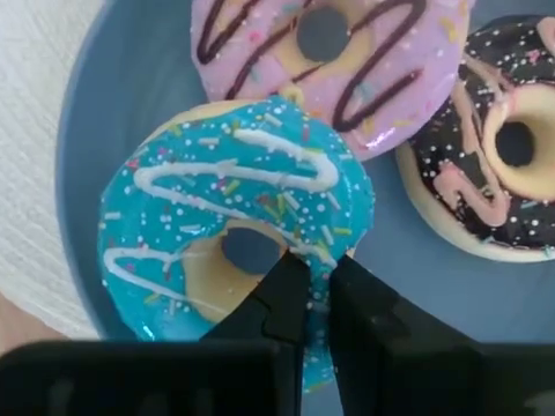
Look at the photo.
1. What's the z-distance of the blue-iced donut at pixel (x=224, y=208) from the camera?
about 8.9 centimetres
2. camera to the pink donut at pixel (x=330, y=58) distance pls
about 10.7 centimetres
3. depth of the chocolate sprinkled donut at pixel (x=524, y=138)
about 13.0 centimetres
